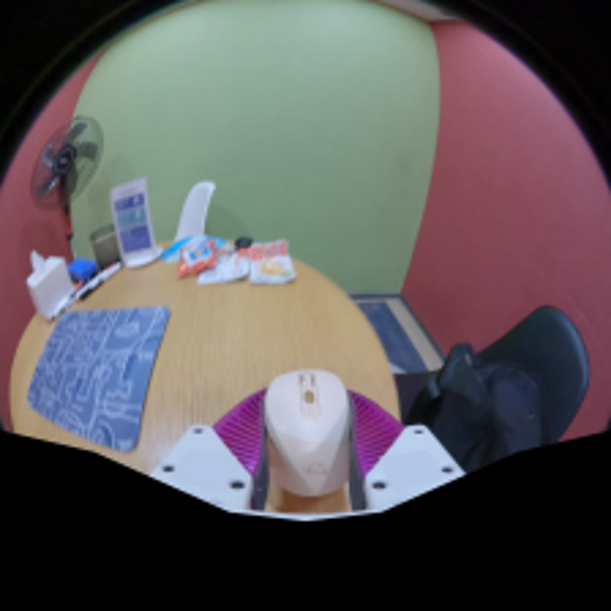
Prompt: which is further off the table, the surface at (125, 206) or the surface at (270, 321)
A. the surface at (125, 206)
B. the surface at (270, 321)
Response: A

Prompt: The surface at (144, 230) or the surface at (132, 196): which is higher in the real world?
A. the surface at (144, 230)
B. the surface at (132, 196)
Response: B

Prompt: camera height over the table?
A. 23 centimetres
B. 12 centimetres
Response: A

